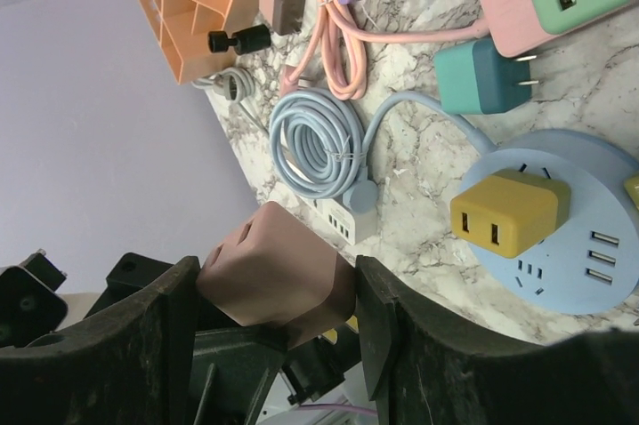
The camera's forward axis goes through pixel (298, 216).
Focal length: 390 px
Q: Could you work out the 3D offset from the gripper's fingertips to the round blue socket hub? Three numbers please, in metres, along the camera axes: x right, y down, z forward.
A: 0.163, 0.012, 0.060
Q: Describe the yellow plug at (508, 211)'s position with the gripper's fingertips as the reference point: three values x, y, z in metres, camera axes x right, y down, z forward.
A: 0.109, -0.021, 0.037
